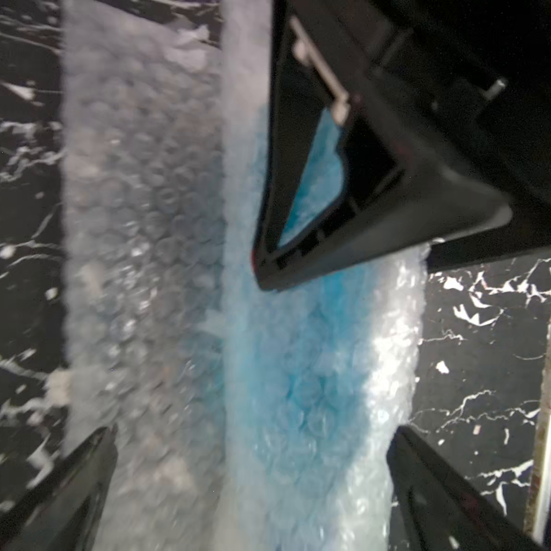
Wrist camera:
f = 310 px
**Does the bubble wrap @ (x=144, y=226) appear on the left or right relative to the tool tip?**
Left

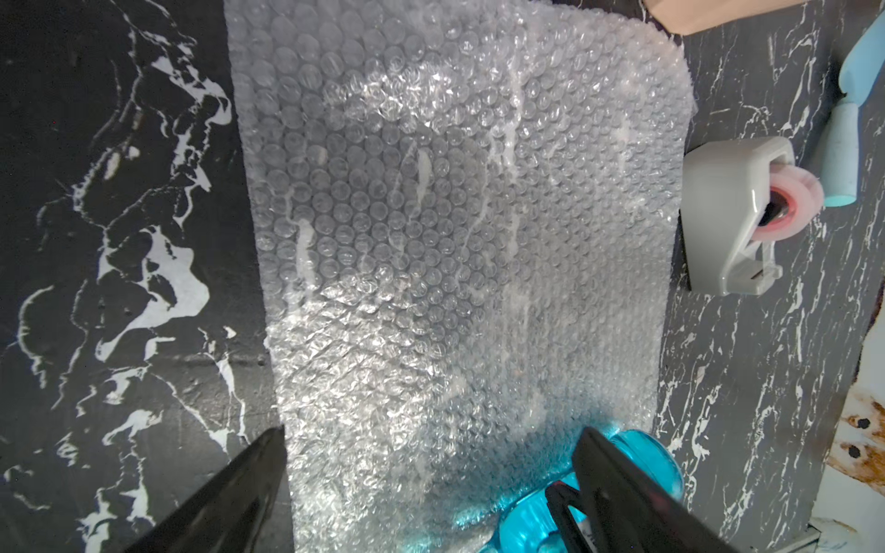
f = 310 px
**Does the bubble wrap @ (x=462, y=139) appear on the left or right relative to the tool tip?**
Right

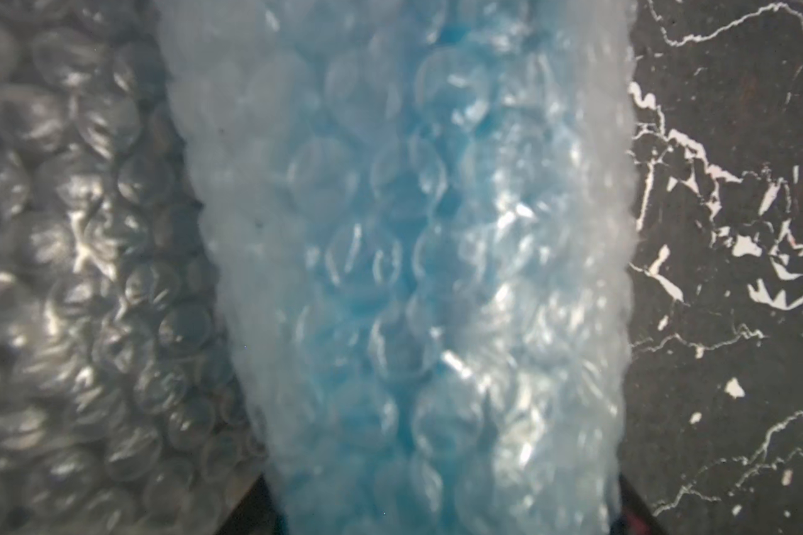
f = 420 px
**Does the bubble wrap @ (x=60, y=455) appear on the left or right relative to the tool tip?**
Left

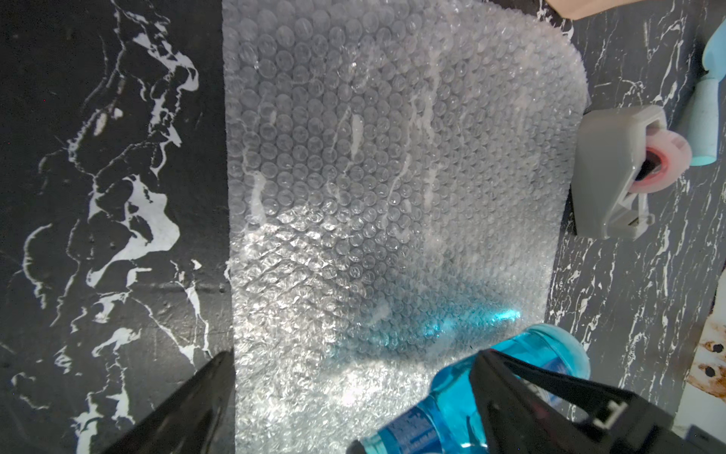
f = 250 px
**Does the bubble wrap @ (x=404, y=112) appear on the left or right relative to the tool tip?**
Right

